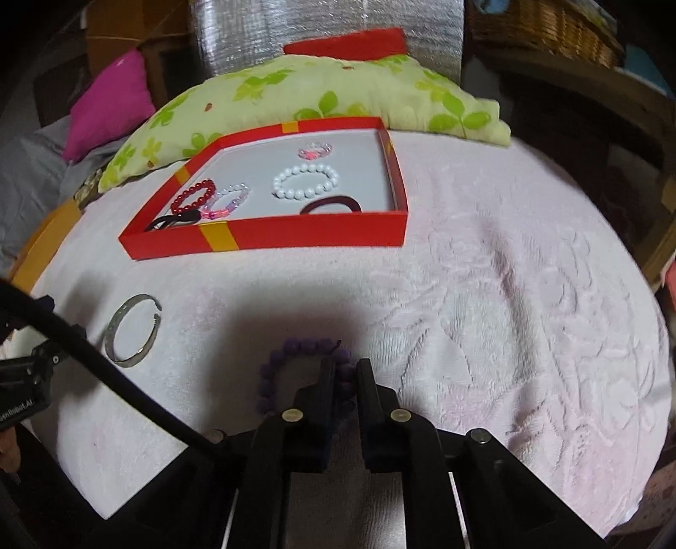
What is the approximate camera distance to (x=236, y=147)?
0.35 meters

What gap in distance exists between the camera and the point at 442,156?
297 mm

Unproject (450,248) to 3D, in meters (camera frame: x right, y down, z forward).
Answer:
(0.084, -0.038, 0.186)

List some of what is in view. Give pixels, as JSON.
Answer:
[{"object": "purple bead bracelet", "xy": [295, 350]}]

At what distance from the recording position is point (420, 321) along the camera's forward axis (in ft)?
0.48

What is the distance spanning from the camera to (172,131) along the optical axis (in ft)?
1.13

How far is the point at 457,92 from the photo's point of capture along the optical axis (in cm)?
31.5

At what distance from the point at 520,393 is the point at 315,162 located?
0.966 feet

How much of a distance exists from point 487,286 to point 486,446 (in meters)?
0.13

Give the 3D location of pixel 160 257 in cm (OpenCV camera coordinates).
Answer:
(-17.3, -3.8, 20.2)

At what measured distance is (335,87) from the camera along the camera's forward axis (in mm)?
313

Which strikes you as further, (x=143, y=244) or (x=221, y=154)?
(x=221, y=154)

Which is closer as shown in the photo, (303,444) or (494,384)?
(303,444)

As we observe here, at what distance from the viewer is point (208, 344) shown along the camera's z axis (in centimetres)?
14.5

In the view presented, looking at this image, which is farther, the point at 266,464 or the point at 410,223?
the point at 410,223

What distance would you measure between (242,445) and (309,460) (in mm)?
22

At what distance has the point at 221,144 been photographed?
34.6cm

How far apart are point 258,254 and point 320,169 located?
12.6cm
